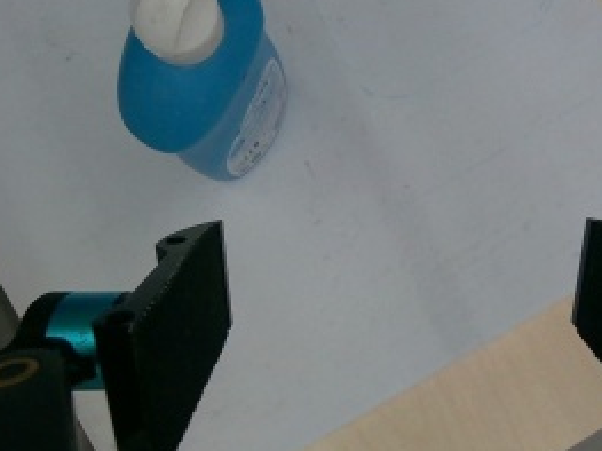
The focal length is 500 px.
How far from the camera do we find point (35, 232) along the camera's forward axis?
0.382m

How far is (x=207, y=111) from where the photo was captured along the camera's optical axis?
219mm

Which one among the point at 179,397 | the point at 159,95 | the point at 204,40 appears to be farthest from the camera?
the point at 159,95

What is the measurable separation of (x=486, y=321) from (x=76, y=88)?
35.3 cm

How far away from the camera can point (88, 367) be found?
7.5 centimetres

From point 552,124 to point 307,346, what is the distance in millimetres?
255

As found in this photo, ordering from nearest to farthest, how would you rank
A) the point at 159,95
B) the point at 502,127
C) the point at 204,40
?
the point at 204,40
the point at 159,95
the point at 502,127

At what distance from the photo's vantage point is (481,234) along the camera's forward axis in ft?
1.218

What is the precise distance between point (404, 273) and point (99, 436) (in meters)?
0.256

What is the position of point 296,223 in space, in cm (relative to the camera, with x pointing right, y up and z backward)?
(-0.2, 0.2, -37.5)

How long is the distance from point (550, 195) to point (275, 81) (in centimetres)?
23.0

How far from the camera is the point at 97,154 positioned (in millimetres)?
380

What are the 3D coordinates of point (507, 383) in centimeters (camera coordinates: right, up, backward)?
(16.6, -12.7, -38.5)

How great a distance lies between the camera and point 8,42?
383mm

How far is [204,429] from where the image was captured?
37.6 cm

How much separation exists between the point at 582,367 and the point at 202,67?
0.368 m

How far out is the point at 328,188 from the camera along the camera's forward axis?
37.4 centimetres

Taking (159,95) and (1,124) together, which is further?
(1,124)

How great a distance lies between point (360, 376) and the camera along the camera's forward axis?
37.3cm

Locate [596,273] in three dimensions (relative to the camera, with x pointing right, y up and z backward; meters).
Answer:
(0.056, -0.009, -0.089)

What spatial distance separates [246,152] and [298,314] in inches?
5.09

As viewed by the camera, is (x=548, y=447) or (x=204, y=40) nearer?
(x=204, y=40)

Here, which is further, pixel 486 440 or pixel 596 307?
pixel 486 440
